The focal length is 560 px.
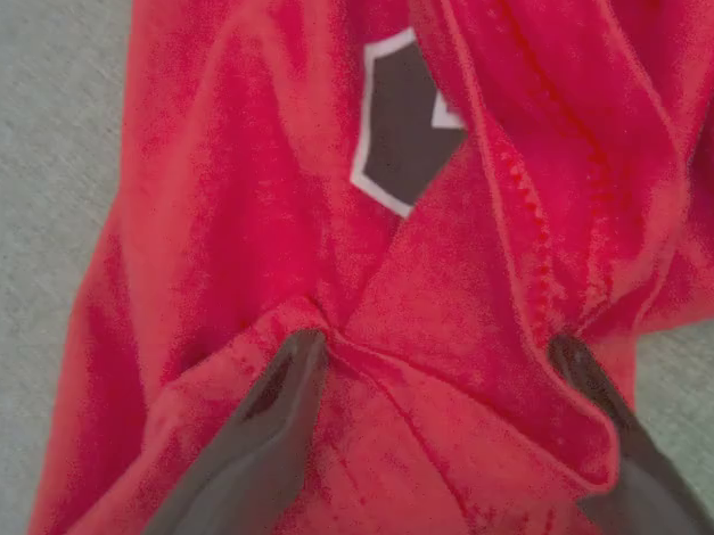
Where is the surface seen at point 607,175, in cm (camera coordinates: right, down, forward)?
(4.2, -1.5, 9.2)

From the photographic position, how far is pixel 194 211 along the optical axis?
10.8 centimetres

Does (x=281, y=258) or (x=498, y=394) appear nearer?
(x=498, y=394)

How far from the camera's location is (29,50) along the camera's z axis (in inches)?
5.67

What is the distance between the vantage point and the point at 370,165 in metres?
0.106

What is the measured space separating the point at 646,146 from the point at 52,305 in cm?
13.3

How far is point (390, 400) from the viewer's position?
0.097 metres

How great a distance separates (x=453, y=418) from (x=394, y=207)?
0.130ft

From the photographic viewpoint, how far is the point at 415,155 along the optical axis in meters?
0.104

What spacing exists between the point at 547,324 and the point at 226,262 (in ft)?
0.198

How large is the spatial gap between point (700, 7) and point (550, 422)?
0.069 meters

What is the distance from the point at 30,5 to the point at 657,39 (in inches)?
5.61

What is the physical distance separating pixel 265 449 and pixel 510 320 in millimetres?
44

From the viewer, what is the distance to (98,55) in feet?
0.447

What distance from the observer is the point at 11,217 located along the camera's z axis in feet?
0.475

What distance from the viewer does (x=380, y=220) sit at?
0.106 m

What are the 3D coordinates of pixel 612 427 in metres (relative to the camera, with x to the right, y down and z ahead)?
(0.036, 0.023, 0.075)

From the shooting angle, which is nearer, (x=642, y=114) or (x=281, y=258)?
(x=642, y=114)

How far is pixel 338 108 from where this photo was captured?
10.6 centimetres

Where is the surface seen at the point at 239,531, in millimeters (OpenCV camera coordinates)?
(-15, 33, 71)
